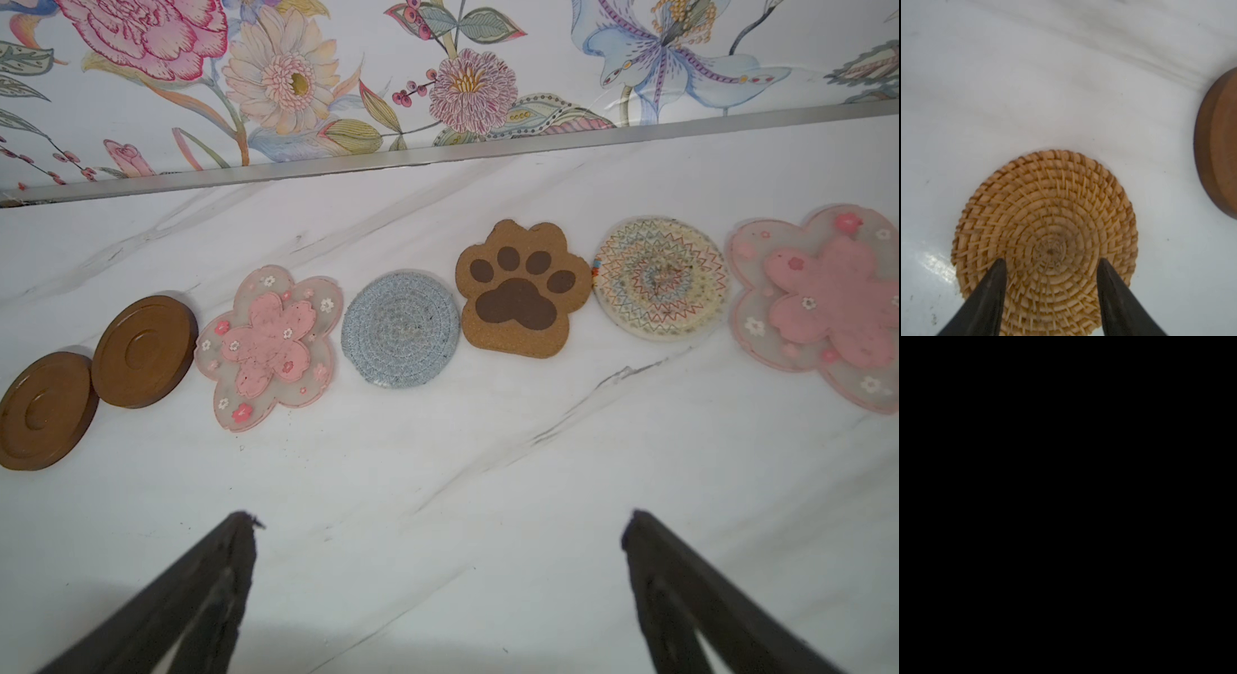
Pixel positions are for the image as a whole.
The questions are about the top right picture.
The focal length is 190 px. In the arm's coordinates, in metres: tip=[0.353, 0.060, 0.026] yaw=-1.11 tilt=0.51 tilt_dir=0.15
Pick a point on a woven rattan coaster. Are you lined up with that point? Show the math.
Woven rattan coaster: pixel (1045, 215)
Where the gripper would land: (1045, 258)
Gap right in the picture ≈ 0.000 m
Gap up in the picture ≈ 0.022 m
Picture right, in the arm's axes = (cos(yaw), sin(yaw)) = (cos(-1.11), sin(-1.11)) = (0.445, -0.896)
Picture up, in the arm's axes = (-sin(yaw), cos(yaw)) = (0.896, 0.445)
Move = gap right * picture right + gap up * picture up = 0.000 * (0.445, -0.896) + 0.022 * (0.896, 0.445) = (0.020, 0.010) m
Goal = tip + move = (0.353, 0.060) + (0.020, 0.010) = (0.373, 0.070) m
Distance to move = sqrt(0.020^2 + 0.010^2) = 0.022 m
Lined up (within 0.02 m)? 0.022 >= 0.02, so no
